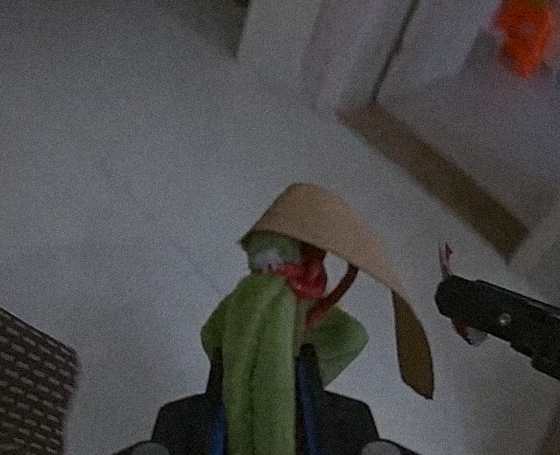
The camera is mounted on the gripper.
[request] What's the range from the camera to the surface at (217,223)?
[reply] about 1.44 meters
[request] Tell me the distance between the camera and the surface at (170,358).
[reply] about 1.10 meters
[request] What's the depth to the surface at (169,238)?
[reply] about 1.35 meters
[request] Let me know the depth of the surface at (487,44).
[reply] about 3.47 meters
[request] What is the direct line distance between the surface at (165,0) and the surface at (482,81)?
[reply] about 2.12 meters
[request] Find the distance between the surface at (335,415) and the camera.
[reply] about 0.09 meters
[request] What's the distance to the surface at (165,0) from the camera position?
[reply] about 2.51 meters
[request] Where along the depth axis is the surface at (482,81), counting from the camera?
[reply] about 3.02 meters
